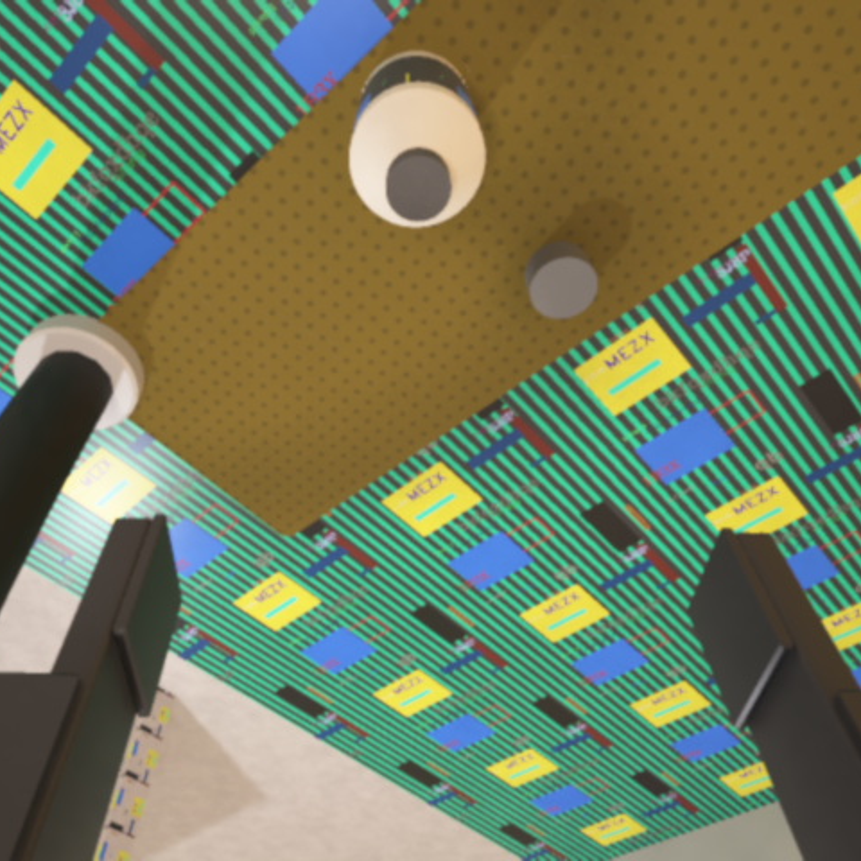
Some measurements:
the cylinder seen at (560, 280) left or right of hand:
Right.
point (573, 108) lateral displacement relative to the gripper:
Right by 4.1 inches.
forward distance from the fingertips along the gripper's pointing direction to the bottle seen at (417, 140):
11.1 inches.
